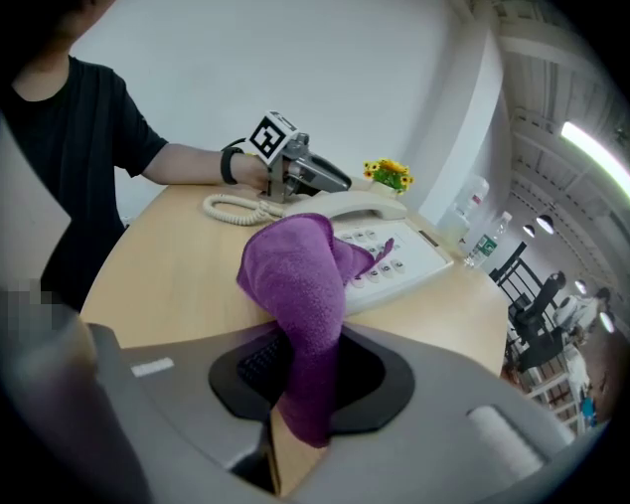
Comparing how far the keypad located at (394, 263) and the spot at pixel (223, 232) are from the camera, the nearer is the keypad located at (394, 263).
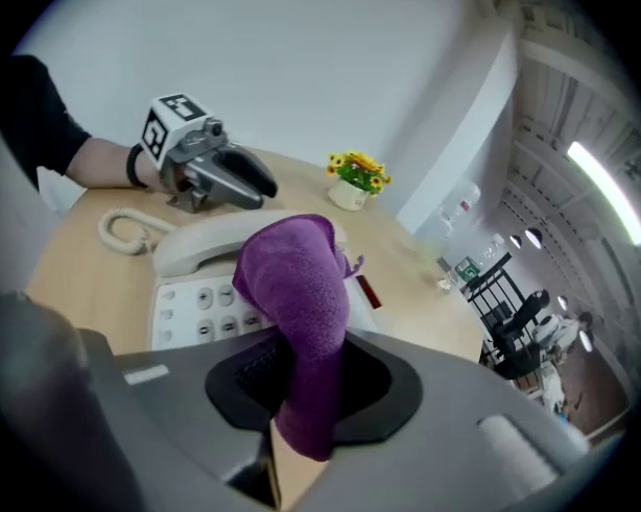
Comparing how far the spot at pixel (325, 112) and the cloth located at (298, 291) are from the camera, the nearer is the cloth located at (298, 291).
